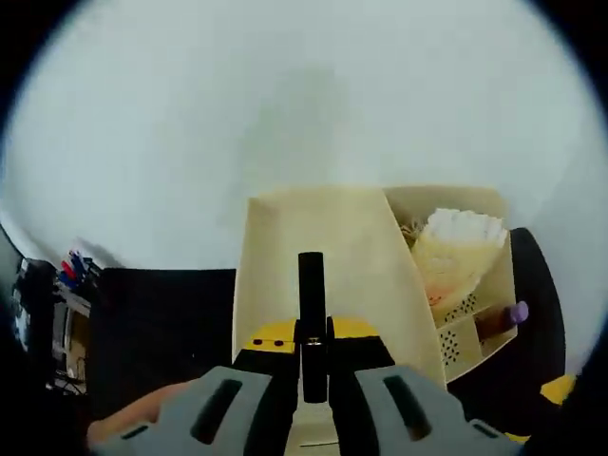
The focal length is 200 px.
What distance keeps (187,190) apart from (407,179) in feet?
0.721

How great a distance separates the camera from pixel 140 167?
0.137 meters

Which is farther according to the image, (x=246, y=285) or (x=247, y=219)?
(x=247, y=219)

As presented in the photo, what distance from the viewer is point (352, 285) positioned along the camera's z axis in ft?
0.428

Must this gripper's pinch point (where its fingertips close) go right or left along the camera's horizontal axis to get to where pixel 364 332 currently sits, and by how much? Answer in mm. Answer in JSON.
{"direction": "right", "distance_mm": 29}

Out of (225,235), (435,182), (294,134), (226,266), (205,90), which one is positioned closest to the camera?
(205,90)

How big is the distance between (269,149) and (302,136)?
0.094 ft

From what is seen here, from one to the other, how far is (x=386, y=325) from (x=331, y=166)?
0.132 meters

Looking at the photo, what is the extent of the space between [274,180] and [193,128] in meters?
0.085

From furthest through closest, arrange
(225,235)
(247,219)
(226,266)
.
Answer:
(226,266) → (225,235) → (247,219)

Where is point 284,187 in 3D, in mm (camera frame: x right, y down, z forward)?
(-22, -37, 182)

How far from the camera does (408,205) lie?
202 millimetres

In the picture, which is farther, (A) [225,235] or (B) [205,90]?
(A) [225,235]

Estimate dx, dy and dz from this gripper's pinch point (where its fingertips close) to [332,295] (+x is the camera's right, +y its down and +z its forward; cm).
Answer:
(1.9, -0.6, 0.3)

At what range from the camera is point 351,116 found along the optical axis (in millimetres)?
132

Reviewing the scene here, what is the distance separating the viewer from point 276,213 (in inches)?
6.82

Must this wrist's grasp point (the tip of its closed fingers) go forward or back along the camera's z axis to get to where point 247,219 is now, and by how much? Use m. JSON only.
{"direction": "forward", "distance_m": 0.039}

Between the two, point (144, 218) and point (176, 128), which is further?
point (144, 218)

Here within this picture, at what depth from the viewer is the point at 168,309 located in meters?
0.247

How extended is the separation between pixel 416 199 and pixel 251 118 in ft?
0.605

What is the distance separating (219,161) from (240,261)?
0.280ft

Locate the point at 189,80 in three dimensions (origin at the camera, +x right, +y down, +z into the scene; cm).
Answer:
(-8.2, -10.2, 9.2)

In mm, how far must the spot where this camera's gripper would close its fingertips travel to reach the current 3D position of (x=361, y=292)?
39

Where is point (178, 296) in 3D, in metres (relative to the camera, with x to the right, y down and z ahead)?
(-0.210, 0.111, 0.262)

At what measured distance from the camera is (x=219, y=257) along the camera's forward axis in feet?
0.883

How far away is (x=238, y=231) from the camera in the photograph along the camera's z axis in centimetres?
22.6

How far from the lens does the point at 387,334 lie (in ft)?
0.351
